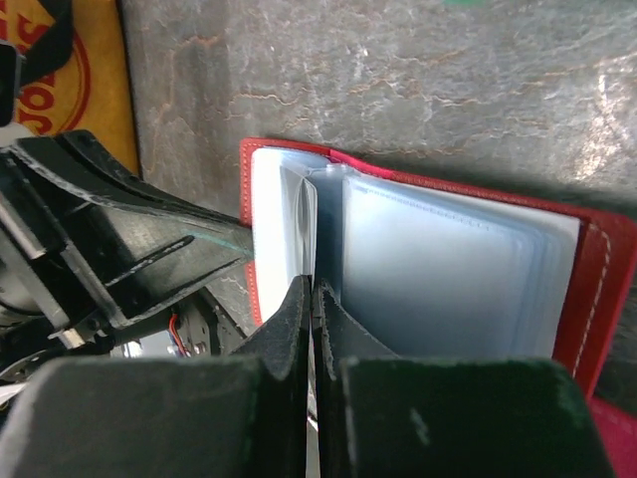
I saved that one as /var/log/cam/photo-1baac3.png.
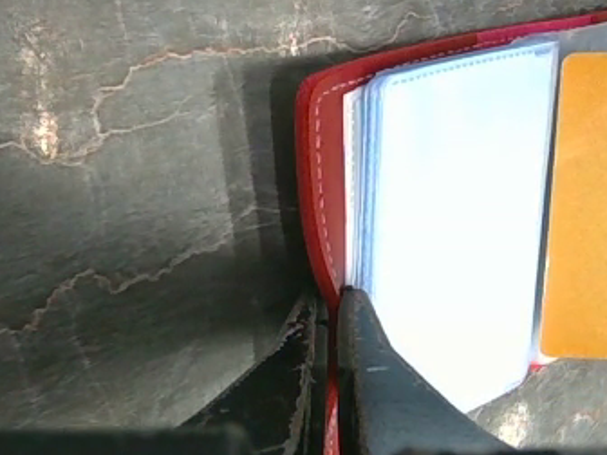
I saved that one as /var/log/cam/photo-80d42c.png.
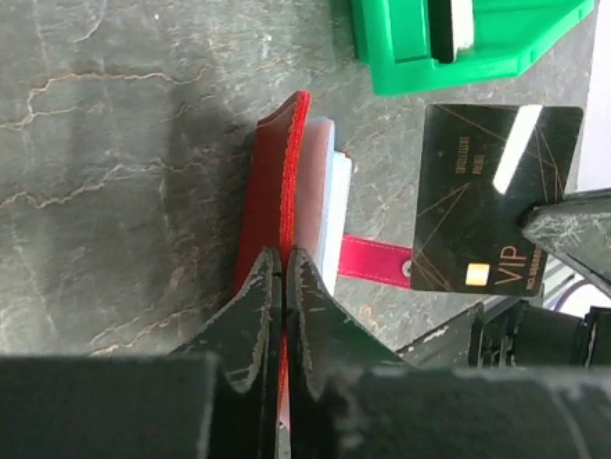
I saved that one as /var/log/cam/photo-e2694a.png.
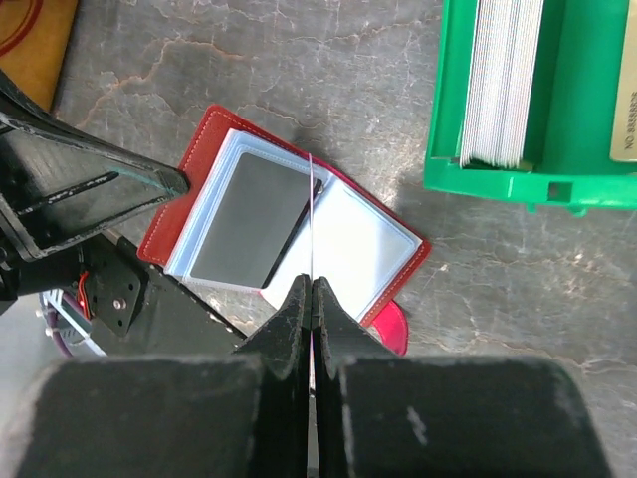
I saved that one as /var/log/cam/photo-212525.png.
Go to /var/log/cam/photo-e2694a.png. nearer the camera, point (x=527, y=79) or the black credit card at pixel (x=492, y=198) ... The black credit card at pixel (x=492, y=198)
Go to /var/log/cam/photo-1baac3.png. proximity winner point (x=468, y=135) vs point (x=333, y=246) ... Point (x=468, y=135)
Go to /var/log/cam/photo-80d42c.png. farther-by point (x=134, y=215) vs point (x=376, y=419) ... 4.0 cm
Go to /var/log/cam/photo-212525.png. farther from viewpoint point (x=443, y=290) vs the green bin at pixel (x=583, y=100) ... Point (x=443, y=290)
